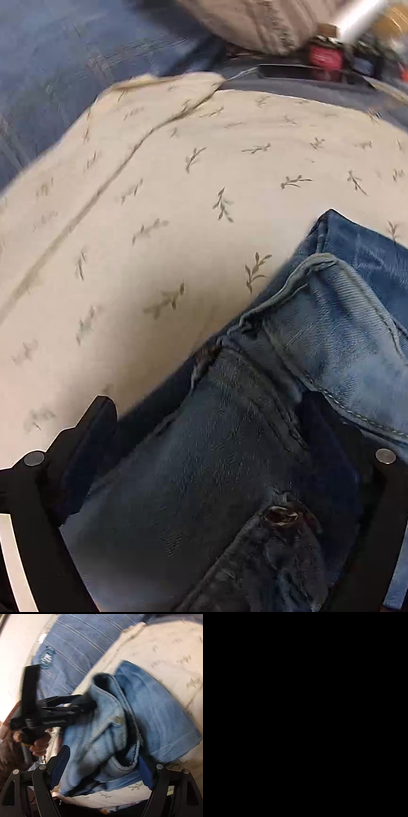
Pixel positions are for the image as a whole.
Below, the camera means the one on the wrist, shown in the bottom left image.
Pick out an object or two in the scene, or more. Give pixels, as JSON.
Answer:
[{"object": "lighter bunched denim", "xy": [114, 730]}]

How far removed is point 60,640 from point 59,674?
0.203m

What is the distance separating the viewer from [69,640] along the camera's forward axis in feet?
1.313

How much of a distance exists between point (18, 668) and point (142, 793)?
48.59 inches

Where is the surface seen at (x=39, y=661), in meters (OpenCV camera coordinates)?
(-0.401, -0.354, 0.503)

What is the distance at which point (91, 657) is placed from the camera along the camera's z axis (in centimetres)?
43.4

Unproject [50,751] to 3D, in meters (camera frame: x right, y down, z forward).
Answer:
(-0.276, 0.194, 0.473)

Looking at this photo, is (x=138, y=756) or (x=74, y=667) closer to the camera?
(x=138, y=756)

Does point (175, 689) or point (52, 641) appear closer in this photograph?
point (175, 689)

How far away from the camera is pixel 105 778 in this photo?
103 mm

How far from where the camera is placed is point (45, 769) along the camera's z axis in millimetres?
66

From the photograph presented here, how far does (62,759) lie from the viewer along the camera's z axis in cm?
8.8

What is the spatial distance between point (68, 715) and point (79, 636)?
0.453m

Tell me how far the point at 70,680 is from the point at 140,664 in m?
0.426

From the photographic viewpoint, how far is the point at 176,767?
83 millimetres

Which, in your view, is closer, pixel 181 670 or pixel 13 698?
pixel 181 670

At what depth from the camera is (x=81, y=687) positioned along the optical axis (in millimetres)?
456

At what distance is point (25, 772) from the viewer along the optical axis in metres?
0.059
